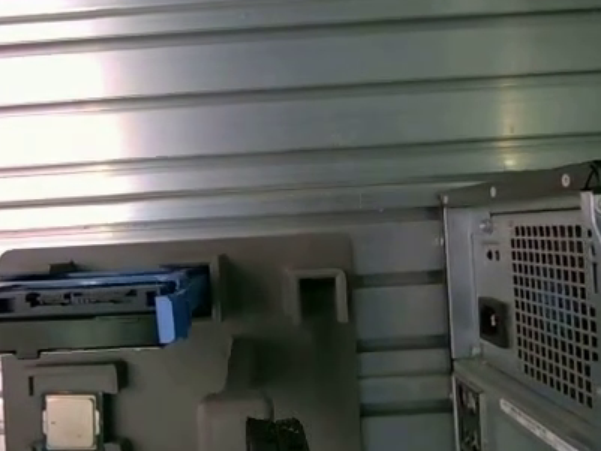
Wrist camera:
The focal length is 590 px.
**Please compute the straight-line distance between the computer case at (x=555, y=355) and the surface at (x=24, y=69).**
around 34 cm

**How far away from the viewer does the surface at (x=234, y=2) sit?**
around 37 cm

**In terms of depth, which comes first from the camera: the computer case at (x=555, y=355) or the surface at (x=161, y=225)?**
the computer case at (x=555, y=355)

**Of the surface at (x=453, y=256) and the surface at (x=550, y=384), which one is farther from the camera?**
the surface at (x=453, y=256)

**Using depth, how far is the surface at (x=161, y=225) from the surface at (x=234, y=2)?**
around 15 cm

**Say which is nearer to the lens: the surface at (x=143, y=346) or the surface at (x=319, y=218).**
the surface at (x=143, y=346)

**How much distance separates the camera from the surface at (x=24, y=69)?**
around 36 cm

